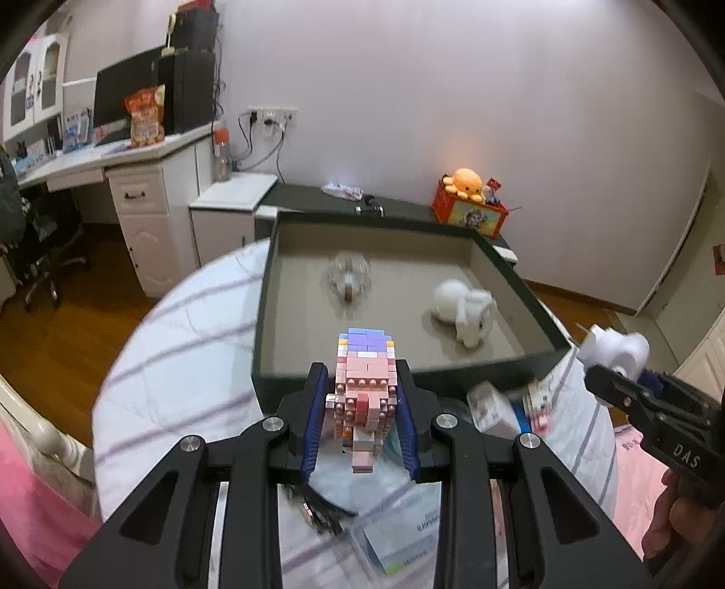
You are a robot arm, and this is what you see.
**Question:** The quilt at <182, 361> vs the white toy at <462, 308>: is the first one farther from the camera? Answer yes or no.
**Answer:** no

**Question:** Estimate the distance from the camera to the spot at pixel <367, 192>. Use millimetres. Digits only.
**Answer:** 1337

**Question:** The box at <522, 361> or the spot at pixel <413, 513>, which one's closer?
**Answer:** spot at pixel <413, 513>

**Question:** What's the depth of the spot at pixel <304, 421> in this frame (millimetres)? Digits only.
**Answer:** 77

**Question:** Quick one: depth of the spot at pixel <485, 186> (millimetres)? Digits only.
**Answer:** 1266

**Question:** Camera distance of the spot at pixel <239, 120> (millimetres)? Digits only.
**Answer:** 1053

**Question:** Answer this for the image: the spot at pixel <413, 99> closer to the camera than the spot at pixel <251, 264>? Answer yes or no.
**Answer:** no

